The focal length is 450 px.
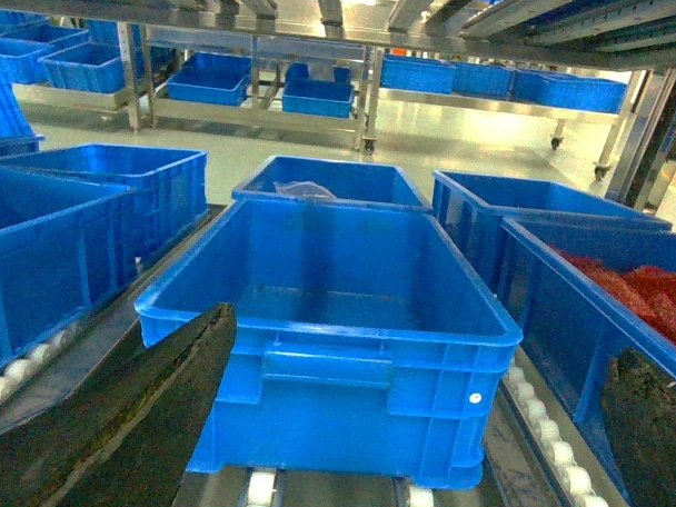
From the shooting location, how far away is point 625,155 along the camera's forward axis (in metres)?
1.028

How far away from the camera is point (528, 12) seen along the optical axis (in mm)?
688

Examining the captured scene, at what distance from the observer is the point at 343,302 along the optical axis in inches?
29.96

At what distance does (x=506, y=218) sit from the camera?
2.432ft

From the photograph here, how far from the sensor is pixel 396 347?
34.4cm

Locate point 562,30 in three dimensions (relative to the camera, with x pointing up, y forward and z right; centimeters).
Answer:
(43.0, 84.0, 43.2)

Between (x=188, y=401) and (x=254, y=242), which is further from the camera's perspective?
(x=254, y=242)

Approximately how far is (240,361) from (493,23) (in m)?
0.788

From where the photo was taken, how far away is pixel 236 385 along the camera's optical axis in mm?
364

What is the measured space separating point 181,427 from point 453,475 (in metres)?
0.380

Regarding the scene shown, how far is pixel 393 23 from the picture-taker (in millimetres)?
891

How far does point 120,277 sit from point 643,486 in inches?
29.49

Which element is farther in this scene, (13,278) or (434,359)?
(13,278)

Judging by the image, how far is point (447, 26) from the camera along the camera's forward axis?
968mm

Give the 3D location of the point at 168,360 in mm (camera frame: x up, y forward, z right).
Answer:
(-19, 79, -30)

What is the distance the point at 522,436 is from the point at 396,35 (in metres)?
0.852

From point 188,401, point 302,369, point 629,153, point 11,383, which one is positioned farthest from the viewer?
point 629,153

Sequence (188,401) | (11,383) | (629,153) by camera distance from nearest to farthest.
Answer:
(188,401), (11,383), (629,153)

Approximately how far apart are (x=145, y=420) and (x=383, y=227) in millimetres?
691

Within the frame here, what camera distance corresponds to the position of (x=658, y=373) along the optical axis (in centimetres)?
8.2

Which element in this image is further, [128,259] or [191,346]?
[128,259]

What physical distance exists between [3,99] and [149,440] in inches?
52.68

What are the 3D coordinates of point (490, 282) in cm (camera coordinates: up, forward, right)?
(-5.3, 78.9, 27.5)
